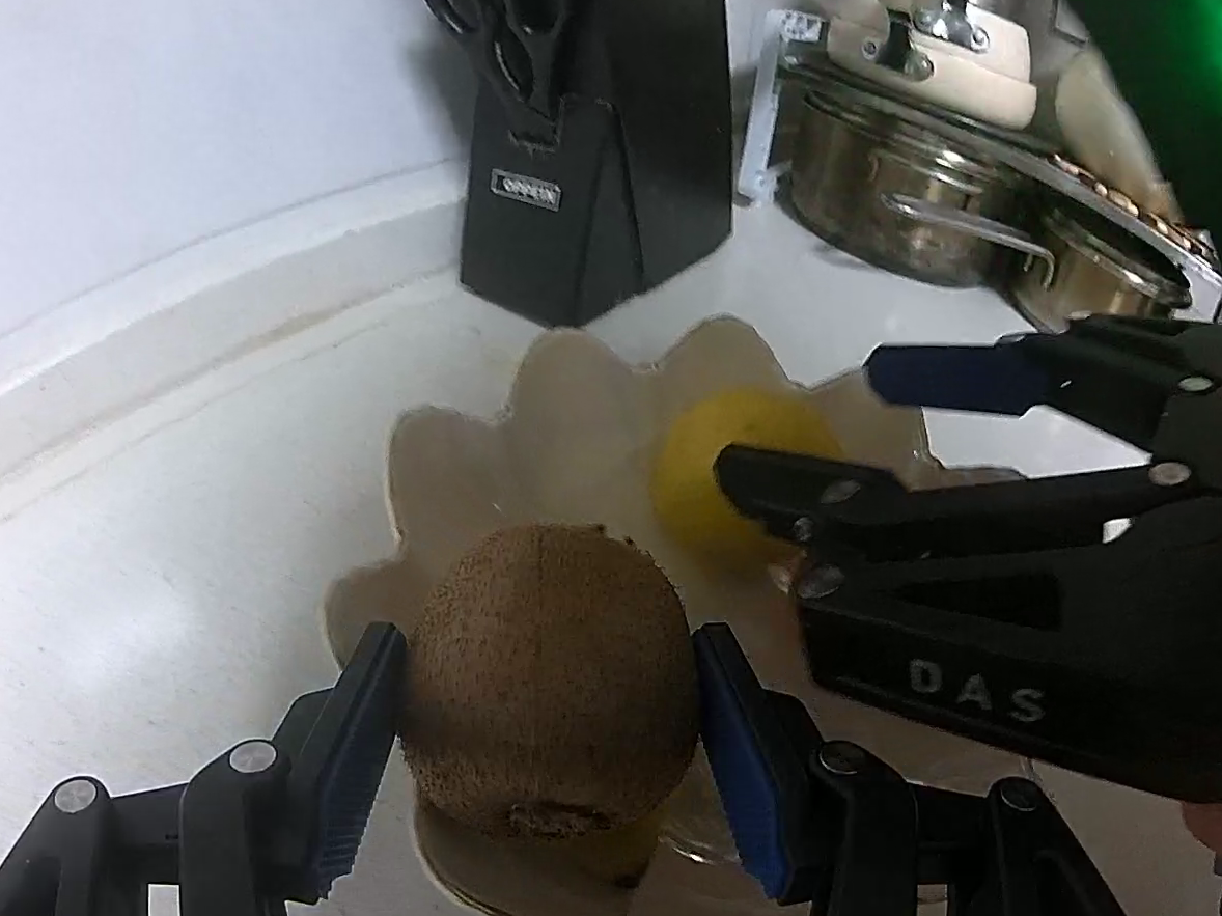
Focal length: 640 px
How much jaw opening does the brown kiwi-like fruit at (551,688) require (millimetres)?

Probably around 48 mm.

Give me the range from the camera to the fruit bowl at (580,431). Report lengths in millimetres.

203 mm from the camera.

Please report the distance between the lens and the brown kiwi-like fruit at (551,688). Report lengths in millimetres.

Estimated at 92 mm.

